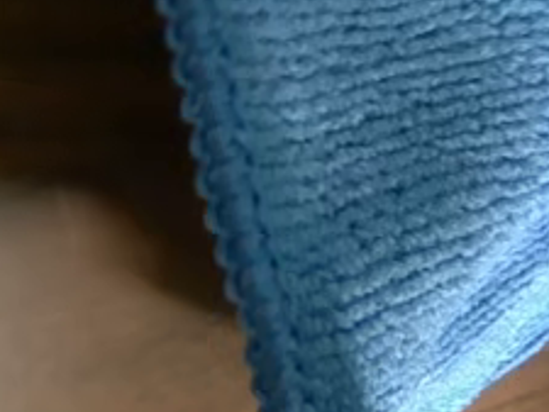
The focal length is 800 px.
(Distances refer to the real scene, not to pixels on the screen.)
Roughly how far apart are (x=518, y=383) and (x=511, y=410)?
0.011 m

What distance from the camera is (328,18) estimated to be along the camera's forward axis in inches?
4.31

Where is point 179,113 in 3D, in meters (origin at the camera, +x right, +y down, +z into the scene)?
(-0.013, -0.013, 0.110)

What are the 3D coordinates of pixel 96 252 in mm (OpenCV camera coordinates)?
(-25, 7, 113)

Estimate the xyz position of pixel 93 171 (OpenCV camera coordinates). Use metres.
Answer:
(-0.024, -0.005, 0.106)

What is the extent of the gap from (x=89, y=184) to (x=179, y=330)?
34 millimetres

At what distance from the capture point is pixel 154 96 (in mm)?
106

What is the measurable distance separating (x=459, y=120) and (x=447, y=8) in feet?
0.061

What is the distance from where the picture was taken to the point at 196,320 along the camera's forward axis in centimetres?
13.1

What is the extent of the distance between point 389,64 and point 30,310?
63 mm

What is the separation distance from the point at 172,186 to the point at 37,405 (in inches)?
1.56

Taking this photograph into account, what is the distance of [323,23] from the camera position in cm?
10.9

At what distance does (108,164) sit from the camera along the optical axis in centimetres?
10.7

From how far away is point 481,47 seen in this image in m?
0.129

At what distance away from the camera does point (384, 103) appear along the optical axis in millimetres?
120

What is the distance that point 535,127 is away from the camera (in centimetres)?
14.1

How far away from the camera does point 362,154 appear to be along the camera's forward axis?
4.66 inches
